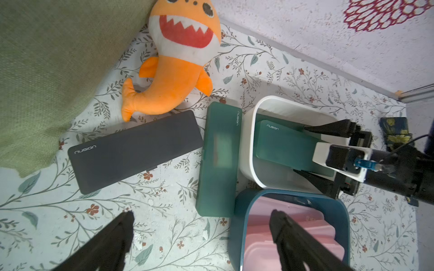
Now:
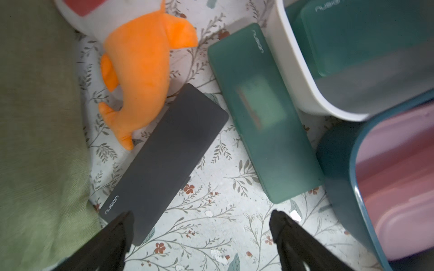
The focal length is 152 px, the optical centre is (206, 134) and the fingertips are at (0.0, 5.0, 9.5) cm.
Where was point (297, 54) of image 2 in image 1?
[251, 138]
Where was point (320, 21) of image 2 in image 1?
[266, 131]
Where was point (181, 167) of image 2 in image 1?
[155, 157]
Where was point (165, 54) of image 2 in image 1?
[191, 88]
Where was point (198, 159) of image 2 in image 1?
[168, 159]
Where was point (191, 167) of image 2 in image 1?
[162, 160]
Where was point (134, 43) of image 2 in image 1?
[182, 72]
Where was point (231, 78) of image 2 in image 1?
[215, 126]
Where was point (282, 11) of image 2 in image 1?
[255, 113]
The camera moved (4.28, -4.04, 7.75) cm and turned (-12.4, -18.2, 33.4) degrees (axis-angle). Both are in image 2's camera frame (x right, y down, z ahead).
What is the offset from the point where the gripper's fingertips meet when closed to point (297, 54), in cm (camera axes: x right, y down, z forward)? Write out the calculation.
Same point in image 1: (251, 138)
Lens distortion: small
With the camera's turn undone = (251, 138) rotated by (12.4, 18.2, -33.4) degrees = (294, 58)
Parallax in y = 58 - 54 = 4 px, too small to triangulate
Estimated depth ≈ 13.8 cm
Right of the camera ≈ 8.3 cm
Down from the camera ≈ -6.8 cm
From the fingertips = (right, down, depth) - fingertips = (8.3, -6.8, 13.8) - (0.0, 5.0, 9.5) = (8.3, -11.8, 4.3) cm
Between the fingers? no
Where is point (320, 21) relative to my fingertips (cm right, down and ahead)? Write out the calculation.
Same point in image 1: (266, 131)
Lens distortion: small, but non-square pixels can throw off triangulation
Estimated depth ≈ 14.7 cm
Right of the camera ≈ 11.1 cm
Down from the camera ≈ -10.2 cm
From the fingertips = (right, down, depth) - fingertips = (11.1, -10.2, 14.7) - (0.0, 5.0, 9.5) = (11.1, -15.2, 5.2) cm
Between the fingers? no
